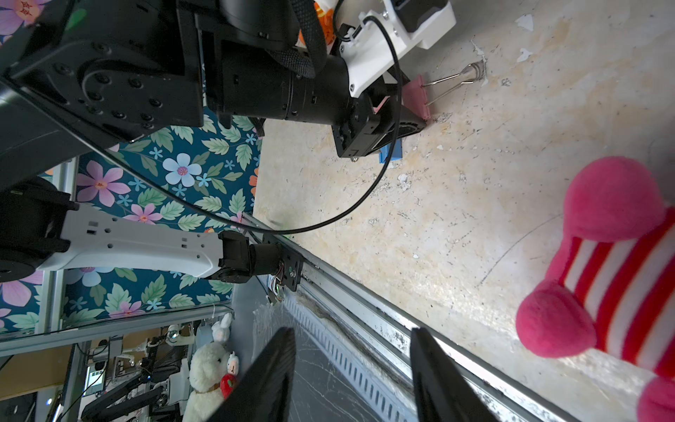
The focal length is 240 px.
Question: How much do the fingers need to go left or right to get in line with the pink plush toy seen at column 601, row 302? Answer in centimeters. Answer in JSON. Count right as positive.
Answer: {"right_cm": 13.6}

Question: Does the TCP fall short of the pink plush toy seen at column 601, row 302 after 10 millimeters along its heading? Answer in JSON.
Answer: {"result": true}

